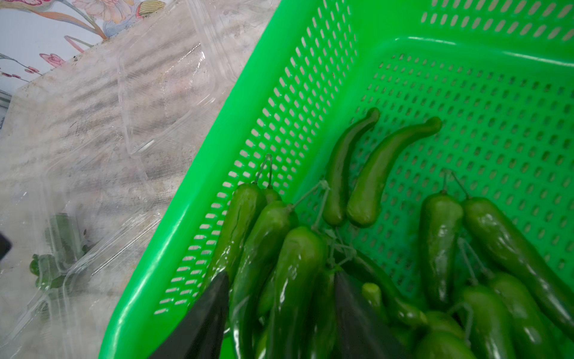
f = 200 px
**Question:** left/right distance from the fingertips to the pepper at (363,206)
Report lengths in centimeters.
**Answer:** right by 5.3cm

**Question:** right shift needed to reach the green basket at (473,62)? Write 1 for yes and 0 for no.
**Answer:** 1

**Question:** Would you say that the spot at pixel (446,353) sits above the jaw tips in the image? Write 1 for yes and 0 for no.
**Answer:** 0

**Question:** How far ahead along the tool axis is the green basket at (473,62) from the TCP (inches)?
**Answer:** about 4.8in

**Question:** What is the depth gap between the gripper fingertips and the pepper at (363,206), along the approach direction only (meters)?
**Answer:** about 0.045m

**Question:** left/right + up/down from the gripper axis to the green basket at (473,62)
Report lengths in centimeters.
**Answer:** right by 15.6cm, up by 8.9cm

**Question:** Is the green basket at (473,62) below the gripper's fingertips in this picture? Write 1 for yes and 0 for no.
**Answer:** 0

